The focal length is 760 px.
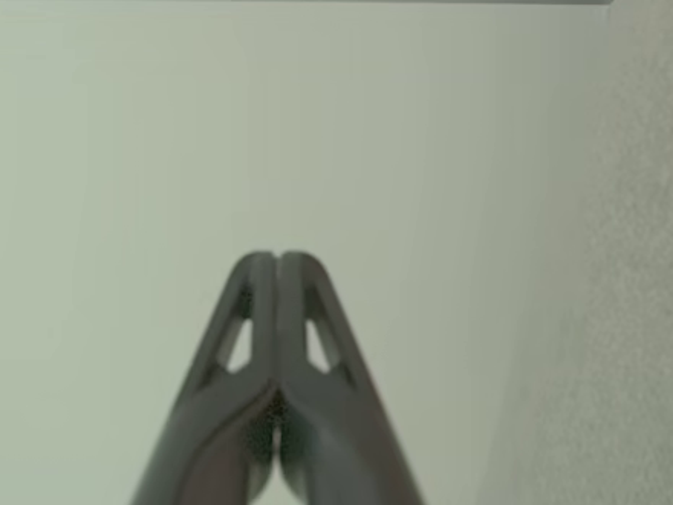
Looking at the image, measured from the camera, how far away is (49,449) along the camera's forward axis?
1.070 m

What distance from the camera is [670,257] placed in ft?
0.932

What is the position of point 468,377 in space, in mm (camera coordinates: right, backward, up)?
(162, -949, -153)

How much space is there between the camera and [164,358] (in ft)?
3.117

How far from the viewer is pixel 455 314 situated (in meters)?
0.889

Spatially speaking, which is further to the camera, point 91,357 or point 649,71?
point 91,357

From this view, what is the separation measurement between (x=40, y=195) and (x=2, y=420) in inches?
15.92

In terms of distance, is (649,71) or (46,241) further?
(46,241)

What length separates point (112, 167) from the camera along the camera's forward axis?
0.784 metres

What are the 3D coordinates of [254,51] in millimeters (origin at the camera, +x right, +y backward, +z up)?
(-77, -702, 190)

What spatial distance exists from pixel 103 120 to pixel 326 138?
0.228 meters

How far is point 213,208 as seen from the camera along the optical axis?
2.659ft

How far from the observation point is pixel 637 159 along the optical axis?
320mm

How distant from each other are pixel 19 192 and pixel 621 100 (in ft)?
2.185

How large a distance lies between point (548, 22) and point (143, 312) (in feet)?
1.821

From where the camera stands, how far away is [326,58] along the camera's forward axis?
703mm

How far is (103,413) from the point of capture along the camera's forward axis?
1.019 m

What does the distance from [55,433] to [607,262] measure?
2.984 feet

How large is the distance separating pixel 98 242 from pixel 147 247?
0.056 meters

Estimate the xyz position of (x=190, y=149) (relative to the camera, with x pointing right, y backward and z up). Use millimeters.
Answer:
(-151, -766, 107)
